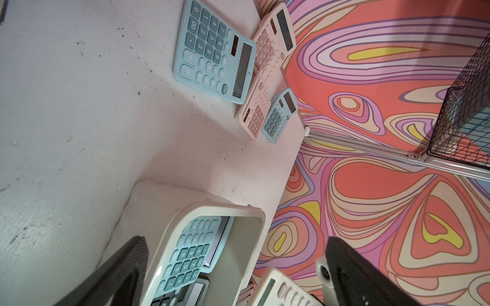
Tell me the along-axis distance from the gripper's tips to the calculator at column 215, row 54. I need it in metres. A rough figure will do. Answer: 0.27 metres.
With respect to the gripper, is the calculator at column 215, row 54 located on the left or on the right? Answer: Left.
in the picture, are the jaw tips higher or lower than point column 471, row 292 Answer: Higher.
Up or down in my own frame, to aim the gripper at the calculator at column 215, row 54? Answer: Up.
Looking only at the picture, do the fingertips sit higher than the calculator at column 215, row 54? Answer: No.
